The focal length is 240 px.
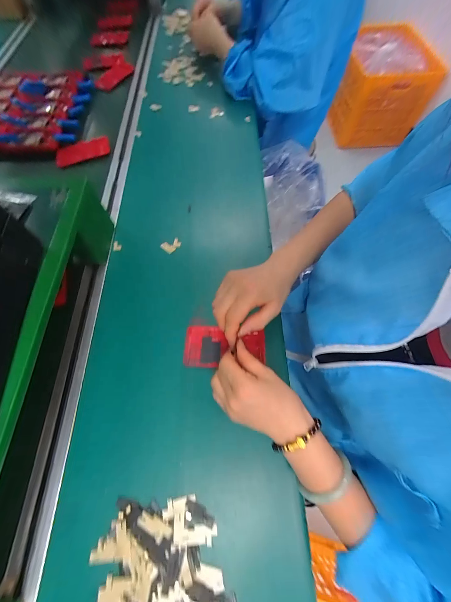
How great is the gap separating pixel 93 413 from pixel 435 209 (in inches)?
33.36

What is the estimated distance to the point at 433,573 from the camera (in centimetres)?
17.7

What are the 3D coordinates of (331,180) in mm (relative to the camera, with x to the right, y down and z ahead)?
(736, -832, 1651)

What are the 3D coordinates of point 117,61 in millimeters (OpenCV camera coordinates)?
(-337, -749, 747)

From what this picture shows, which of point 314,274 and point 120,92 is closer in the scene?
point 314,274

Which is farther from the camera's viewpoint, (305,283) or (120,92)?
(120,92)

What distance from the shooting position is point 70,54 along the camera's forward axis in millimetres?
794

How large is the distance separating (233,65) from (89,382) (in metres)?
0.94

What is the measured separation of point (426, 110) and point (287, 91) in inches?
56.64

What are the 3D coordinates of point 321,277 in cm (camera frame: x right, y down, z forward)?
(12.5, -3.0, 31.0)

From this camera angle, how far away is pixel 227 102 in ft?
2.04

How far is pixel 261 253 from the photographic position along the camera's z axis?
41.72 inches

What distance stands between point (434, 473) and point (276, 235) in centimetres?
62.9

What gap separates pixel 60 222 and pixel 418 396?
46.6cm

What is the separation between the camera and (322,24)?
21.62 inches

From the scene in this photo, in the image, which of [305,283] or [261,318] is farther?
[305,283]

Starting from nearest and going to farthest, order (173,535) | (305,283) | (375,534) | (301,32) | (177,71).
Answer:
(375,534) → (173,535) → (305,283) → (301,32) → (177,71)

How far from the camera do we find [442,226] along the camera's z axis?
18.0 centimetres

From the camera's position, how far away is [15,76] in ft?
2.23

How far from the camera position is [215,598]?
25.7cm

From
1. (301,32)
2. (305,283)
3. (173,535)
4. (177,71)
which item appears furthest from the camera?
(177,71)

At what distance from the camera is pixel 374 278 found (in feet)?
0.79

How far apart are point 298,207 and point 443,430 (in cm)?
64.9
